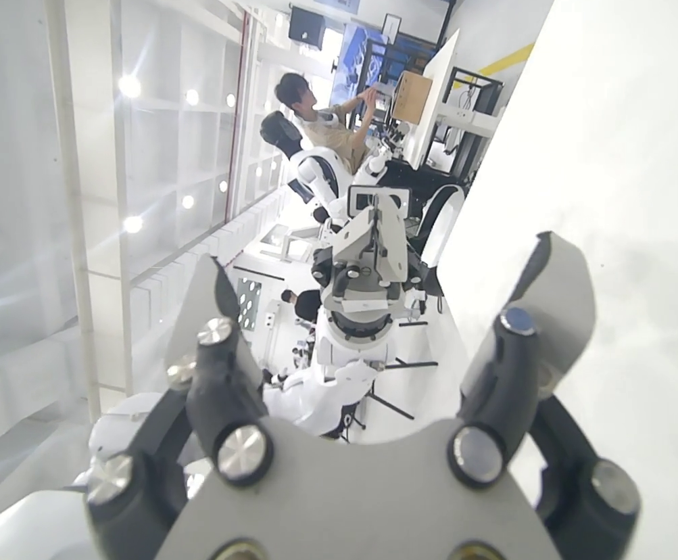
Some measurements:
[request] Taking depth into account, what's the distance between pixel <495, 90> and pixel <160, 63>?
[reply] It's about 3.55 m.
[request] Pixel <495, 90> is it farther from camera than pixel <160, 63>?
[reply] No
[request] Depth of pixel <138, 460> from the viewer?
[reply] It's roughly 0.08 m from the lens.
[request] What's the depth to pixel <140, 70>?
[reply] Roughly 3.19 m from the viewpoint.
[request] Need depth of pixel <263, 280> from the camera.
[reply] Roughly 5.48 m from the viewpoint.
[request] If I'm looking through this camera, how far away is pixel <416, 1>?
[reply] I'd say 3.47 m.
